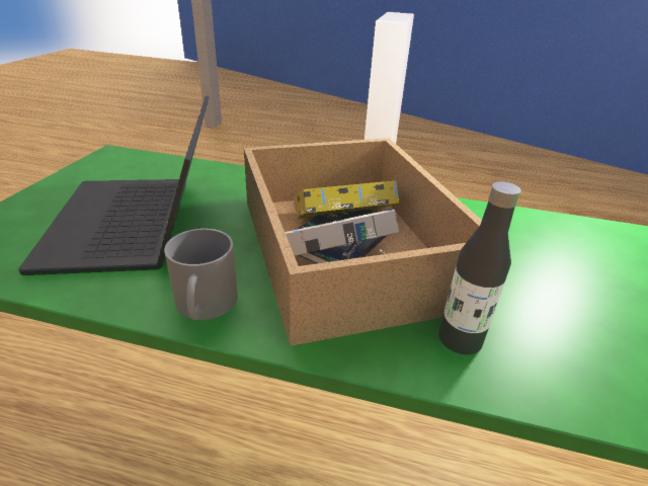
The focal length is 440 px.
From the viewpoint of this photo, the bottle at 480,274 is 51 centimeters away.
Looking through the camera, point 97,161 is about 103 centimeters away.
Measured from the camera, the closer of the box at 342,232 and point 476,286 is point 476,286.
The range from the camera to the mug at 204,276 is 57 centimeters.
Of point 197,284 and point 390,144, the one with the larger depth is point 390,144.
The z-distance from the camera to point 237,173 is 101 centimeters.
